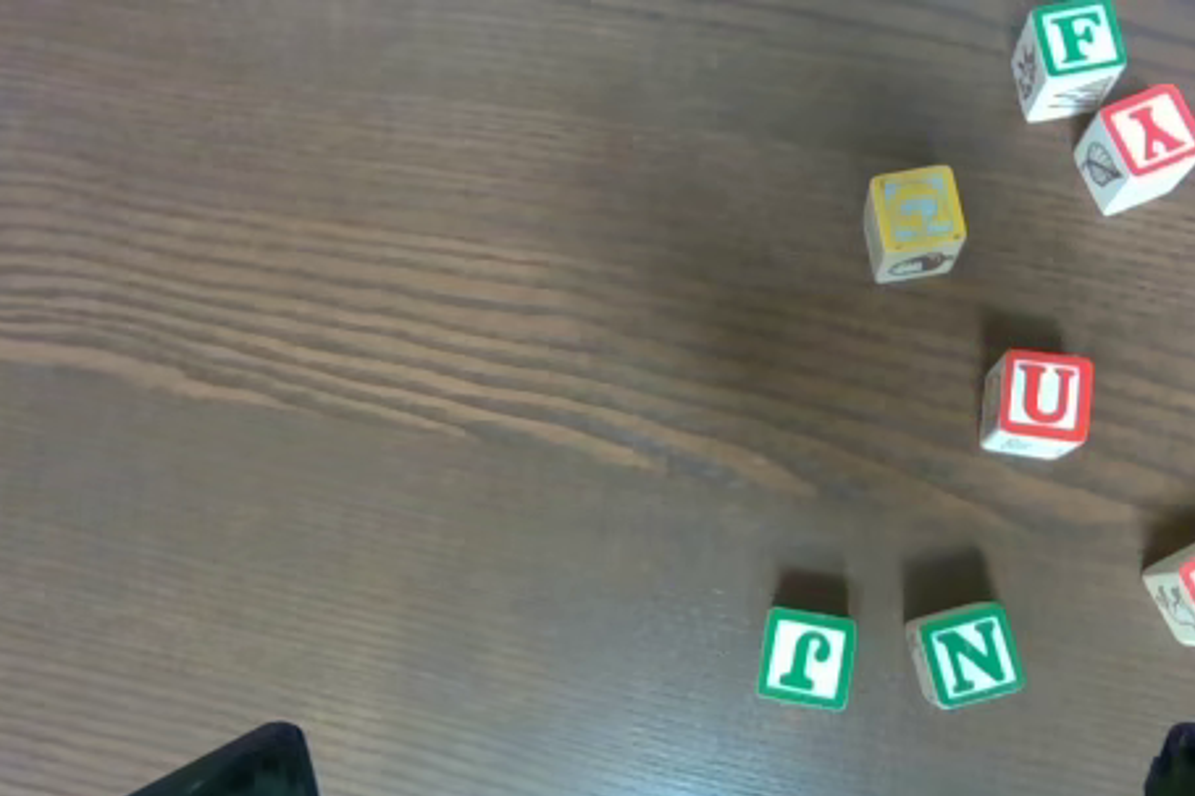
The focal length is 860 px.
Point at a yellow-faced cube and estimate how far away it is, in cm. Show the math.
Location: (912, 211)
Edges: (905, 171), (922, 274)
Size in pixels = √((922 - 905)² + (274 - 171)²) = 104 px
Actual size ≈ 3.8 cm
Distance from the camera = focal length · actual size / size in pixels = 860 · 3.8 / 104 = 31.4 cm
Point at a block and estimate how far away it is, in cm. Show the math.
Location: (1070, 51)
Edges: (1012, 70), (1123, 47)
Size in pixels = √((1123 - 1012)² + (70 - 47)²) = 113 px
Actual size ≈ 4.0 cm
Distance from the camera = focal length · actual size / size in pixels = 860 · 4.0 / 113 = 30.4 cm
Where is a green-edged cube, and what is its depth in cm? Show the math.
Location: (807, 639)
Edges: (762, 651), (853, 666)
Size in pixels = √((853 - 762)² + (666 - 651)²) = 92 px
Actual size ≈ 3.0 cm
Distance from the camera = focal length · actual size / size in pixels = 860 · 3.0 / 92 = 28.0 cm
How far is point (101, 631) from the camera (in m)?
0.334
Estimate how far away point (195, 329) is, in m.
0.353
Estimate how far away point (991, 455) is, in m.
0.322
